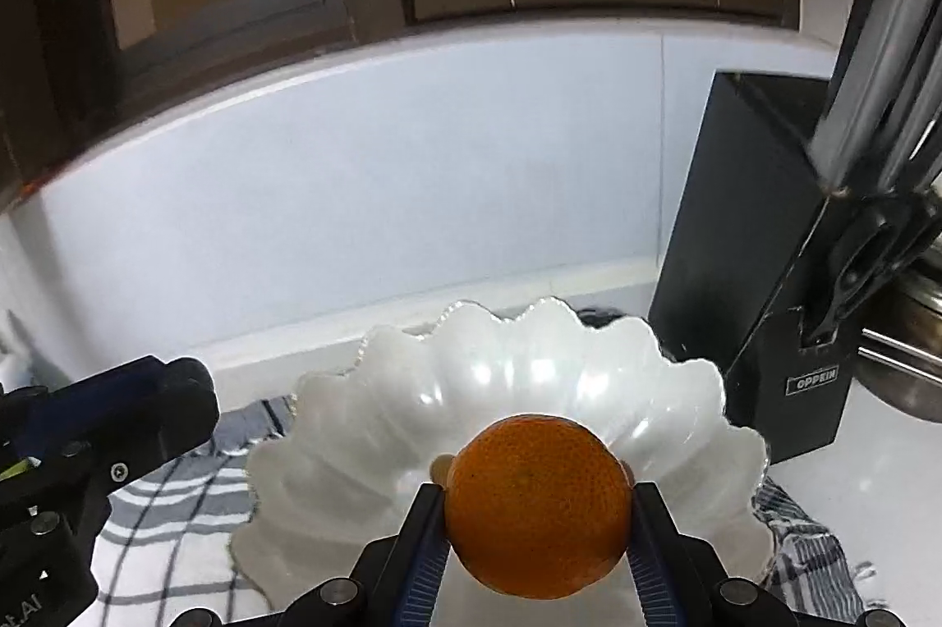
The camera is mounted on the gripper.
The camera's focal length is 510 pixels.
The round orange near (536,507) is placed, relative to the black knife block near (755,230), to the left in this shot.
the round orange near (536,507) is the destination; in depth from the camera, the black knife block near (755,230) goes closer
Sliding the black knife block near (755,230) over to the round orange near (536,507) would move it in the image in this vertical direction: down.
